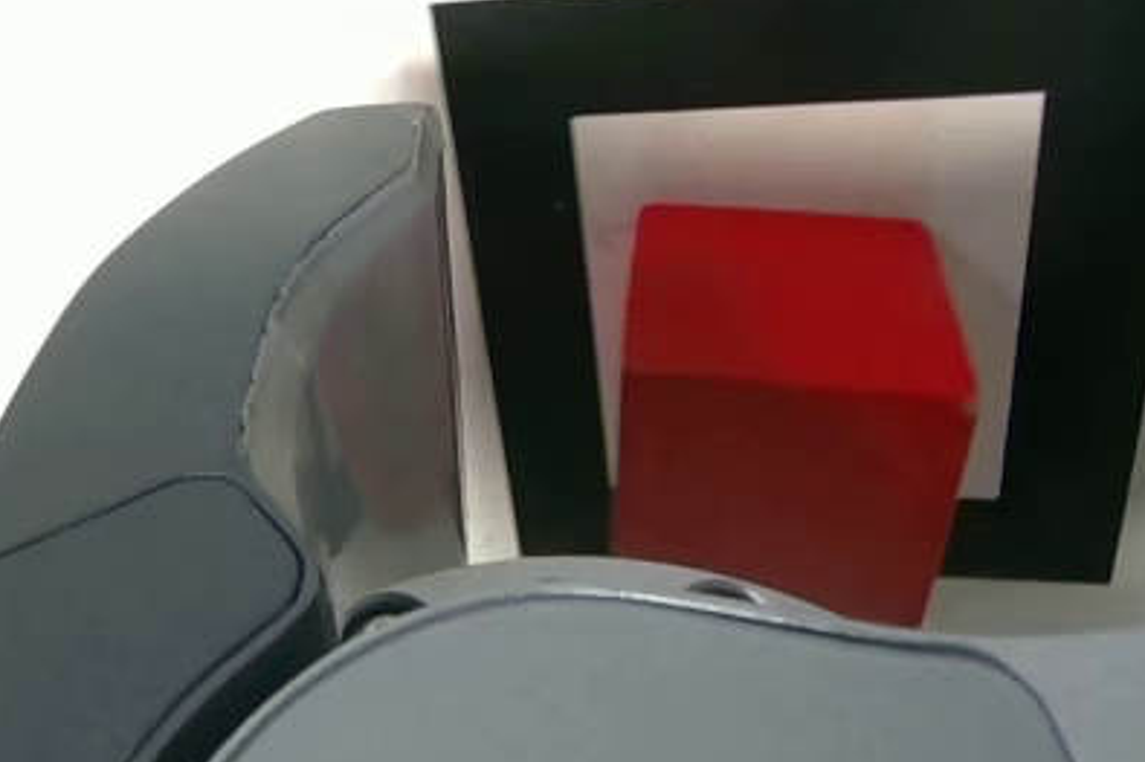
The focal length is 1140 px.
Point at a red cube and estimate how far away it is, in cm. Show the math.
Pixel: (798, 383)
Edges: (623, 400), (972, 427)
Apparent span = √((972 - 623)² + (427 - 400)²) = 350 px
Actual span ≈ 3.9 cm
Depth = focal length · actual span / apparent span = 1140 · 3.9 / 350 = 12.7 cm
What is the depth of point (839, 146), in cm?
15.5
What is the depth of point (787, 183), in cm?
15.9
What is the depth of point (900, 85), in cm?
14.9
